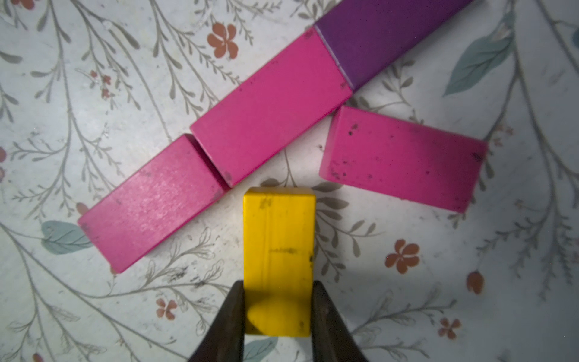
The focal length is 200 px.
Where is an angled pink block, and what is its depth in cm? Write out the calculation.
Pixel: (298, 88)
Edges: (210, 158), (333, 60)
Size in the image = sqrt((333 - 210)**2 + (158 - 60)**2) = 157 px
True size ~ 6.0 cm
Distance from the camera = focal length * true size / size in the image = 200 * 6.0 / 157 = 7.6 cm
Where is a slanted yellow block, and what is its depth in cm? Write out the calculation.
Pixel: (278, 209)
Edges: (244, 261), (312, 262)
Size in the image = sqrt((312 - 244)**2 + (262 - 261)**2) = 68 px
True size ~ 2.9 cm
Distance from the camera = focal length * true size / size in the image = 200 * 2.9 / 68 = 8.5 cm
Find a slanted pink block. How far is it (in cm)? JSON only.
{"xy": [384, 155], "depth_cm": 8.2}
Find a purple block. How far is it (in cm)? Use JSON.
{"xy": [368, 32], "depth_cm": 7.7}
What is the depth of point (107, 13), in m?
0.091
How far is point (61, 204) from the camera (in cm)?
10.2
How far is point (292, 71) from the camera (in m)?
0.079
